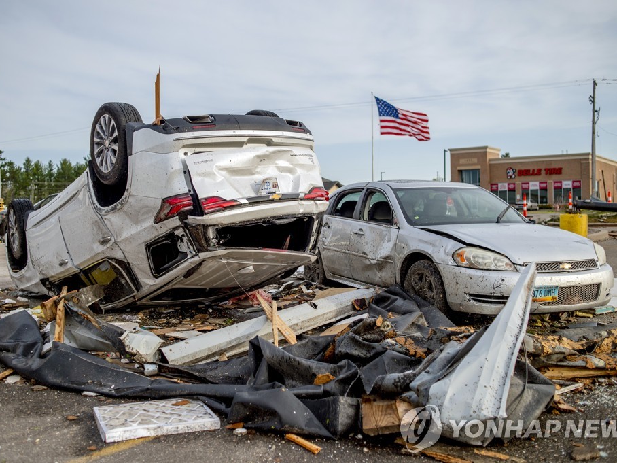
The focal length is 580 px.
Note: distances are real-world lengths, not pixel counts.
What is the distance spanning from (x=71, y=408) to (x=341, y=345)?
6.32 feet

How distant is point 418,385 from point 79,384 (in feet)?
8.34

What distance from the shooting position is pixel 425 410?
3.25 meters

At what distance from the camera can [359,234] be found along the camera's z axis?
7.40 m

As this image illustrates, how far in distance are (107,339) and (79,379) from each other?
83 centimetres

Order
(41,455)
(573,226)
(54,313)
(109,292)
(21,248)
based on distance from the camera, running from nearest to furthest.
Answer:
(41,455) < (54,313) < (109,292) < (21,248) < (573,226)

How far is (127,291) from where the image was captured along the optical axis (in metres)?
6.16

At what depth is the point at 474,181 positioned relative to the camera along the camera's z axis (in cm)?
6020

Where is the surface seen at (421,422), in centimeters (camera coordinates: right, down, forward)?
(63, 107, 326)

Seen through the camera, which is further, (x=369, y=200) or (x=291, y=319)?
(x=369, y=200)

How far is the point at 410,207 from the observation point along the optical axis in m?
7.11

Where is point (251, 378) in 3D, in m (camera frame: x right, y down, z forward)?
(-0.40, 1.03, 4.06)

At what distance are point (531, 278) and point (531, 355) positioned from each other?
838 mm

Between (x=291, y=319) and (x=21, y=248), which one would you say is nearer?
(x=291, y=319)

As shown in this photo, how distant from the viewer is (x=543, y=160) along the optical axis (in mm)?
58964

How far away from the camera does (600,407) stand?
379cm

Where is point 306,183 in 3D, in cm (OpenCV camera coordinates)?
(-2, -48, 580)

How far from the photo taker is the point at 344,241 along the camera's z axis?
7.66m

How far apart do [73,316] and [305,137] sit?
2.84 meters

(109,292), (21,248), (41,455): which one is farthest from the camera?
(21,248)

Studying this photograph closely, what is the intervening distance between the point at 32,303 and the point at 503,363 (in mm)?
6488

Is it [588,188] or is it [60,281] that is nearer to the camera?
[60,281]

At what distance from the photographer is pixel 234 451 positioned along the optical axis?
324 centimetres
